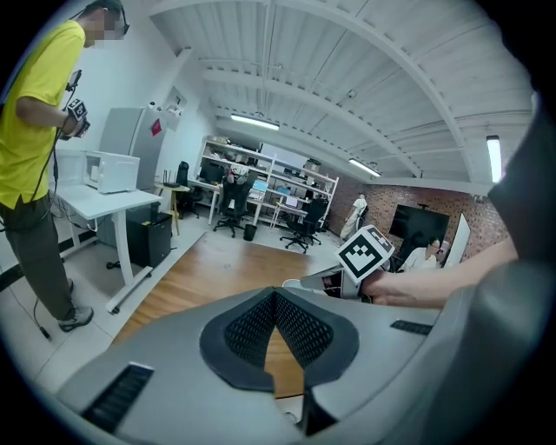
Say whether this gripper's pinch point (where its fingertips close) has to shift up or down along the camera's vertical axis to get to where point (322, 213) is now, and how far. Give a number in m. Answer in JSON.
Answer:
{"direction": "up", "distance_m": 0.159}

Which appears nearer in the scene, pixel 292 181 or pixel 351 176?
pixel 292 181

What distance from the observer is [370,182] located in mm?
4187

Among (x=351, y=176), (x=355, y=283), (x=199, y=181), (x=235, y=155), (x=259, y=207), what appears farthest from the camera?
(x=351, y=176)

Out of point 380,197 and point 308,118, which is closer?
point 308,118

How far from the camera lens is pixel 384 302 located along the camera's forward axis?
159mm

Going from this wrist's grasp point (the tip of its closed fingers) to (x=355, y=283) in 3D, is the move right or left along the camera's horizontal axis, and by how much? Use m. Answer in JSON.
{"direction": "right", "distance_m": 0.121}

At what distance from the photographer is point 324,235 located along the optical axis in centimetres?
465.8

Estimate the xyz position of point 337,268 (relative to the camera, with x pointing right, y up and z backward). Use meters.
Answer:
(0.114, -0.091, -0.218)

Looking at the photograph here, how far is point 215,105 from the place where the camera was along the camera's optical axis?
2.703m

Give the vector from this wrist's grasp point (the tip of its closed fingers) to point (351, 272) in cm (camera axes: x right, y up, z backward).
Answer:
(11.6, -3.4, -7.6)

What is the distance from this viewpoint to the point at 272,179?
16.058ft

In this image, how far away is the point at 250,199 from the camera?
2.524 meters

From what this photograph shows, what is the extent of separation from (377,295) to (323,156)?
4.481 m

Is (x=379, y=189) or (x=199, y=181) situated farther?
(x=379, y=189)

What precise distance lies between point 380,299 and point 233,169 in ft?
7.183

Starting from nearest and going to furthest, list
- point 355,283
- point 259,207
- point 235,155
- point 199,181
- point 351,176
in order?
point 355,283, point 259,207, point 199,181, point 235,155, point 351,176

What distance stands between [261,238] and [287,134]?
2936mm

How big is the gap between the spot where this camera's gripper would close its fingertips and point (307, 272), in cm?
49.6

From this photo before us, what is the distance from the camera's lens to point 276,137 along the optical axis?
3548 millimetres

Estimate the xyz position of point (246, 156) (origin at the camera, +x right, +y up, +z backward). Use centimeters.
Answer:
(-82.6, 180.9, -354.8)

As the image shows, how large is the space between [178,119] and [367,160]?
494.0cm

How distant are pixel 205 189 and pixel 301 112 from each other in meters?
3.087

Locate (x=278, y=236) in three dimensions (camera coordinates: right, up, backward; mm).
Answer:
(83, -437, -3071)

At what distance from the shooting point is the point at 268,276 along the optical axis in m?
0.447

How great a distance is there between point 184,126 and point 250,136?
7.014ft

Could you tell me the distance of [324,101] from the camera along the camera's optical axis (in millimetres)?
1766
